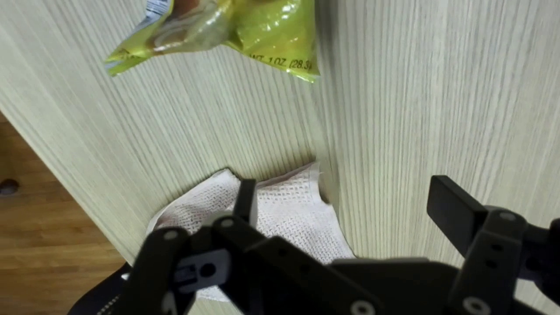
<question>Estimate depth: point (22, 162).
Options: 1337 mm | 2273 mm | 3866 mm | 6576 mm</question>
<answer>1337 mm</answer>
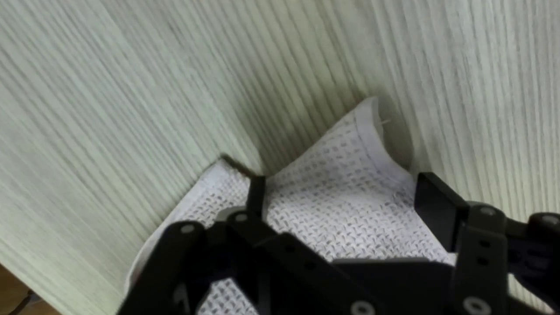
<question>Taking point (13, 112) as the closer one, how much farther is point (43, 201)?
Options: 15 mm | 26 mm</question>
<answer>26 mm</answer>
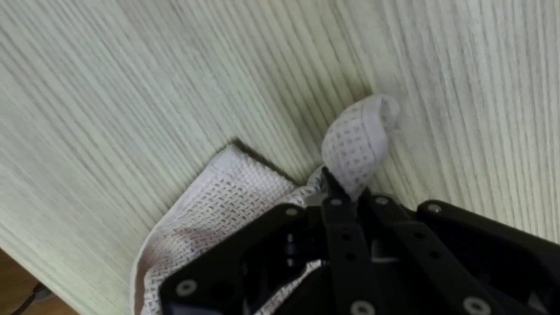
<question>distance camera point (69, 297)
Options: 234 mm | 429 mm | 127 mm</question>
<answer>234 mm</answer>
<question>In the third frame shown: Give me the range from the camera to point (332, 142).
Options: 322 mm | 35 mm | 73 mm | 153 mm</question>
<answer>153 mm</answer>
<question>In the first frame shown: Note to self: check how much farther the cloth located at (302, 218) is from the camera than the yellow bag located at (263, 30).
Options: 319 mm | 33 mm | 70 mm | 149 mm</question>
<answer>149 mm</answer>
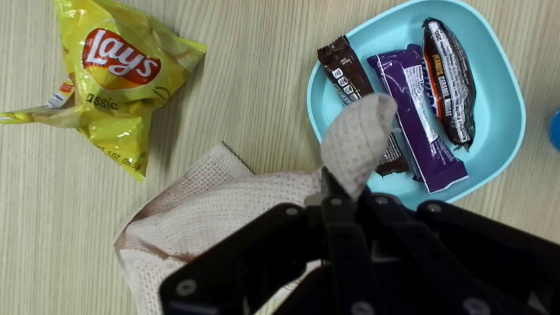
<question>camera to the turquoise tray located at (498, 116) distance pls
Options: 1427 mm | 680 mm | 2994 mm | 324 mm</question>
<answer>324 mm</answer>
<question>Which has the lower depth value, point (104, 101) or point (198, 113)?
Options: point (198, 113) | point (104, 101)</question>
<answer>point (104, 101)</answer>
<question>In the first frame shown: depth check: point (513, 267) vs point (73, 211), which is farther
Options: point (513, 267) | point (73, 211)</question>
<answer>point (73, 211)</answer>
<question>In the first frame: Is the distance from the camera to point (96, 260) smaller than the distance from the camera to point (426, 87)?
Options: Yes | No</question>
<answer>No</answer>
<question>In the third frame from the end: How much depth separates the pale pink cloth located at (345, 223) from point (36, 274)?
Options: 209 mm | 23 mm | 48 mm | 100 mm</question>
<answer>48 mm</answer>
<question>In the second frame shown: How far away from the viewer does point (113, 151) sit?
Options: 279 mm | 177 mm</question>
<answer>177 mm</answer>
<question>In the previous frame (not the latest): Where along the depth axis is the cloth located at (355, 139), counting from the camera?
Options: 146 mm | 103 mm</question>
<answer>146 mm</answer>
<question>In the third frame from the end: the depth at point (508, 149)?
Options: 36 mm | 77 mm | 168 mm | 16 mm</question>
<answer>168 mm</answer>
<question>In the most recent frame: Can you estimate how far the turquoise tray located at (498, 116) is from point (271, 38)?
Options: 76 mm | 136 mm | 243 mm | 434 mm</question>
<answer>243 mm</answer>
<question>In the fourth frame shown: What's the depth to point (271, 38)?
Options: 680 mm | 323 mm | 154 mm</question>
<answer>323 mm</answer>
